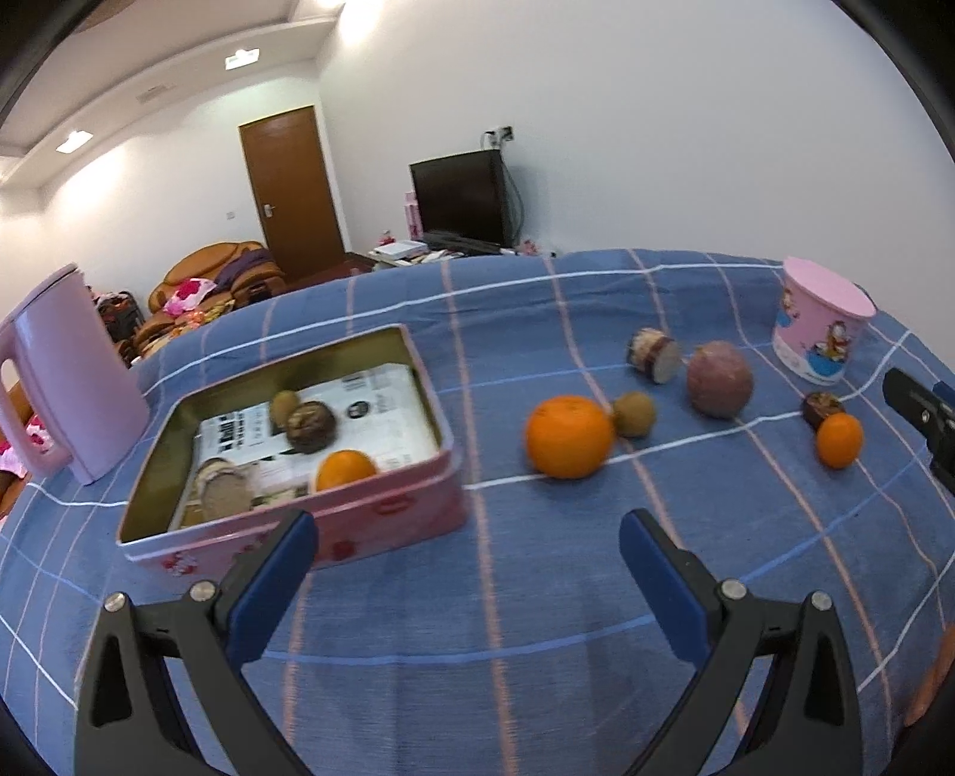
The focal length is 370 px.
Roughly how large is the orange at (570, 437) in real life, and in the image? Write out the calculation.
Real size ≈ 4.6 cm
Opposite edges: (525, 437), (615, 437)
Size in the image = 615 − 525 = 90 px
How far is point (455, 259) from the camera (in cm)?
31.9
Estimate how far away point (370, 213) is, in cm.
295.9
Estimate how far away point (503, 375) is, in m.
0.271
